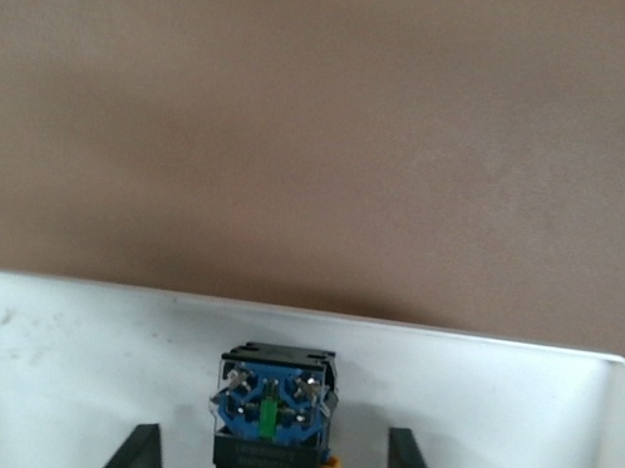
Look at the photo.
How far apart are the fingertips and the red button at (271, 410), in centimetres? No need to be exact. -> 1
